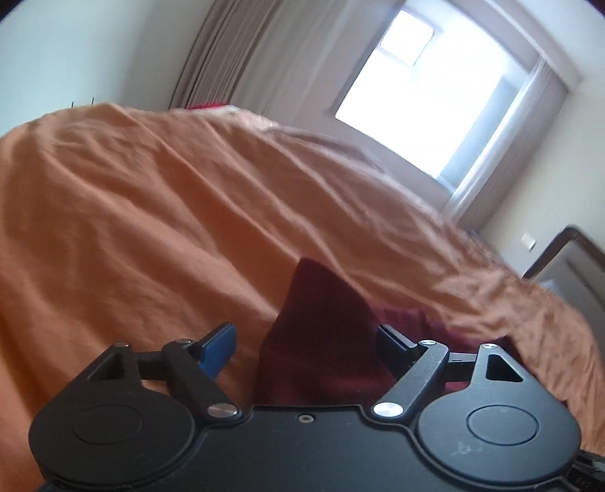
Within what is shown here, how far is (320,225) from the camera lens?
326 mm

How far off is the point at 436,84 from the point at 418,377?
123.31 inches

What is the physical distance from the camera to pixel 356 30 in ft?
5.870

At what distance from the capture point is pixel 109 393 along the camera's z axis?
0.057 m

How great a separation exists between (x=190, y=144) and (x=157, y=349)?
23.2cm

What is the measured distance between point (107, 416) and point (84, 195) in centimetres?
15.9

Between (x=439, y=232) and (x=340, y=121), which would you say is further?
(x=340, y=121)

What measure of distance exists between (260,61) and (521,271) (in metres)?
2.783

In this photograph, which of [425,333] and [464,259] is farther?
[464,259]

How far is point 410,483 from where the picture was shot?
3.8cm

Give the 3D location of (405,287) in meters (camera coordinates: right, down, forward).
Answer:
(0.122, 0.030, 0.334)

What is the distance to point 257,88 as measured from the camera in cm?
206.1

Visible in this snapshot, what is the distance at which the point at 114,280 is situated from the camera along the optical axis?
0.130 m

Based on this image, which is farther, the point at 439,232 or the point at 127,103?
the point at 127,103

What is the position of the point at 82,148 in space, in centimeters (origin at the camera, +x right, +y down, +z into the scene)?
(-19.0, -9.7, 17.0)

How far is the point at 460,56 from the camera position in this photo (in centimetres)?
204.3

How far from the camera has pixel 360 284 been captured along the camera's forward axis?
300mm

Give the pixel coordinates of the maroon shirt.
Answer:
(317, 325)
